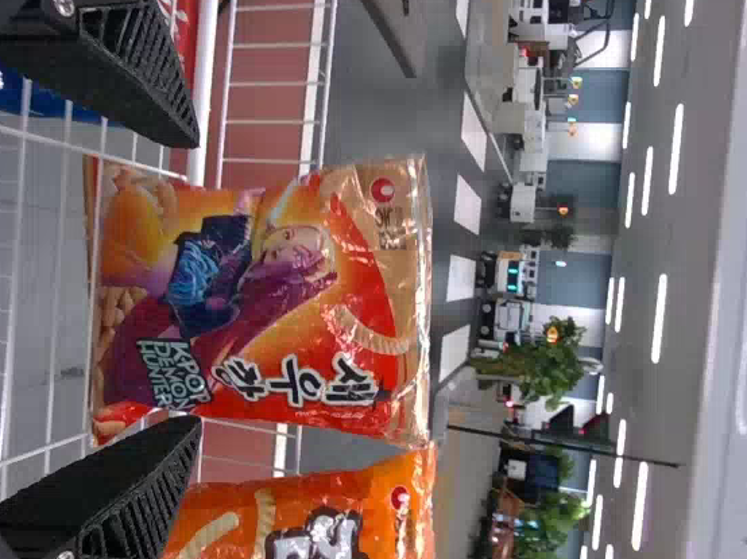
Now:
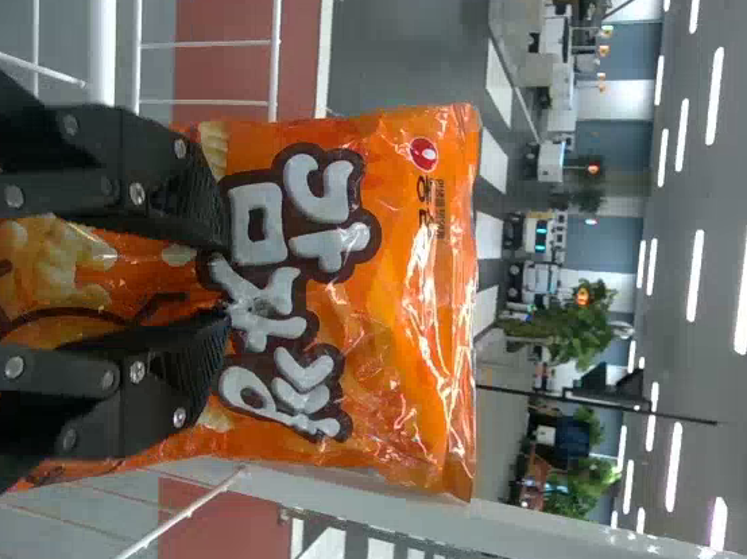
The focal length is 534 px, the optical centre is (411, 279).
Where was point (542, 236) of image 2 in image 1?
[514, 276]
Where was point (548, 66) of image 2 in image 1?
[520, 113]
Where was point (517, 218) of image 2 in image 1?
[489, 258]
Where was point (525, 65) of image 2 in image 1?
[499, 112]
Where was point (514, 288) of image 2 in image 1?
[486, 326]
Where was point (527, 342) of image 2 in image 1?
[498, 380]
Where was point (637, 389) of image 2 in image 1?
[603, 433]
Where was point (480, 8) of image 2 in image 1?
[456, 62]
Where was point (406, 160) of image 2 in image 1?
[385, 510]
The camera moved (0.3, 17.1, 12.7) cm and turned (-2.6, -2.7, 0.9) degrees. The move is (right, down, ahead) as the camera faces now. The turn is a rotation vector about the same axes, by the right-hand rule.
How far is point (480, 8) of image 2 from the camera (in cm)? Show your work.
Match in image 1: (456, 62)
Lens distortion: small
With the camera's turn undone = (456, 62) rotated by (2.6, 2.7, -0.9) degrees = (479, 31)
Shift in y = 31 - 8 = 23 px
Pixels from centre = 31 - 279 = -248 px
Depth = (focal length * move down - pixels from centre * move ahead) / shift = (534 * 17.1 - (-248) * 12.7) / 23 = (9131.4 - (-3149.6)) / 23 = 12281 / 23 = 534.0 cm
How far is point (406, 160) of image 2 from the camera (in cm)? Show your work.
Match in image 1: (385, 510)
Lens distortion: small
With the camera's turn undone = (385, 510) rotated by (2.6, 2.7, -0.9) degrees = (414, 482)
Shift in y = 482 - 160 = 322 px
Pixels from centre = 482 - 279 = 203 px
Depth = (focal length * move down - pixels from centre * move ahead) / shift = (534 * 17.1 - 203 * 12.7) / 322 = (9131.4 - 2578.1) / 322 = 6553.3 / 322 = 20.4 cm
